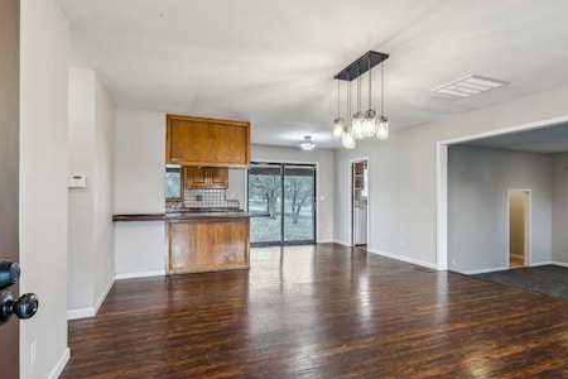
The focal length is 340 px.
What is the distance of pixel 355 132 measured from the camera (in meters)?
3.33

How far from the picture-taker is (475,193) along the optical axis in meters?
6.70

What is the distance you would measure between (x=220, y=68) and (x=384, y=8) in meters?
1.82

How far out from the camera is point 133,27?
2.78 meters

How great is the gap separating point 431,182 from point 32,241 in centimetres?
549

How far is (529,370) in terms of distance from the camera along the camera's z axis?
2.28m

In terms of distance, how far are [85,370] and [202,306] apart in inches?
57.4

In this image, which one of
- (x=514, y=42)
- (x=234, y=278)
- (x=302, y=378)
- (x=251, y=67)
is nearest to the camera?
(x=302, y=378)

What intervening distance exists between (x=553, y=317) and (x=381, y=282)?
2.08m

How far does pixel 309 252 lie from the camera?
7.65 meters

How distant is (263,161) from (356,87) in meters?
4.74

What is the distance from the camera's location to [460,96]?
4.21m

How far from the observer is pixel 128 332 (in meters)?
3.17

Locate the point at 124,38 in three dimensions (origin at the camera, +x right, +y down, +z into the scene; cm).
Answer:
(-130, -124, 297)

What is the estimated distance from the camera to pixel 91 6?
2513 millimetres

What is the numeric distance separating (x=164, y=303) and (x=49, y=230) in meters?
2.02

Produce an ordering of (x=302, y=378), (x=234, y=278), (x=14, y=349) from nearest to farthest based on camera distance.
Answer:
(x=14, y=349)
(x=302, y=378)
(x=234, y=278)

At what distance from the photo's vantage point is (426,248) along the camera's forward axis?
587 cm

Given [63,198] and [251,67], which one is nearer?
[63,198]

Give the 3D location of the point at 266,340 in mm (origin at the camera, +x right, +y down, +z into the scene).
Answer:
(-135, 1320, 2949)

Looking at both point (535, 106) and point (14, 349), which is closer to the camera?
point (14, 349)

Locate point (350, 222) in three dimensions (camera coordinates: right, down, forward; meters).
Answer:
(1.70, 0.85, 8.43)

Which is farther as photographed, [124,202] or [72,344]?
[124,202]
